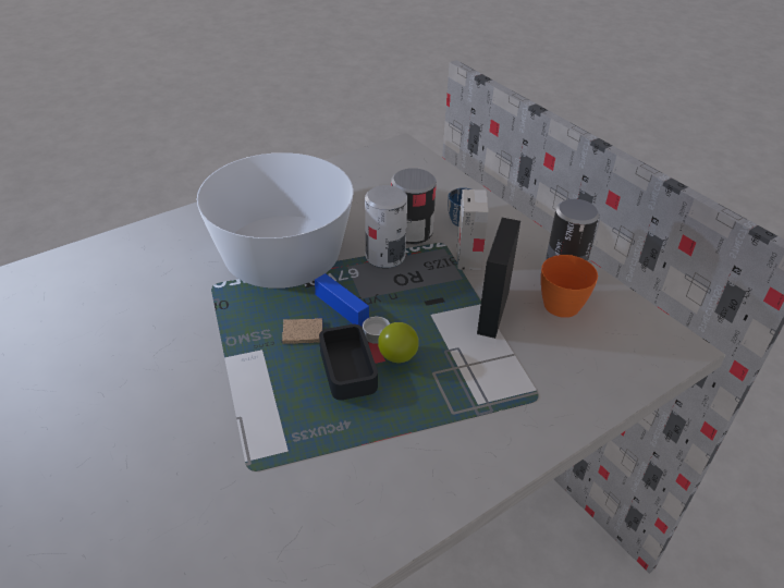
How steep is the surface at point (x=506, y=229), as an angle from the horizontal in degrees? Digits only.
0
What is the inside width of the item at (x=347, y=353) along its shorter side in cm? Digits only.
5
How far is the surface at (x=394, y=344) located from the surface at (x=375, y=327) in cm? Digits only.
9
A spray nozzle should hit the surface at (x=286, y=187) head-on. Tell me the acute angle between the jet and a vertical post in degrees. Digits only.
77
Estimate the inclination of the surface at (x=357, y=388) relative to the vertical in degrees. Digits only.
1
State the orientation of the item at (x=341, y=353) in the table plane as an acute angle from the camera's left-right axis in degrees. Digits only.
75
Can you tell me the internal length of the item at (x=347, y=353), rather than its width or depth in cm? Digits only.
10
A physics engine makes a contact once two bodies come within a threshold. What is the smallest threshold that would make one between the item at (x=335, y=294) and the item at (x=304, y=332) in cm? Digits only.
3
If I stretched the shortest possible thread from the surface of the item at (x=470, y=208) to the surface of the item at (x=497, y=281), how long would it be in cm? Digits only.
5
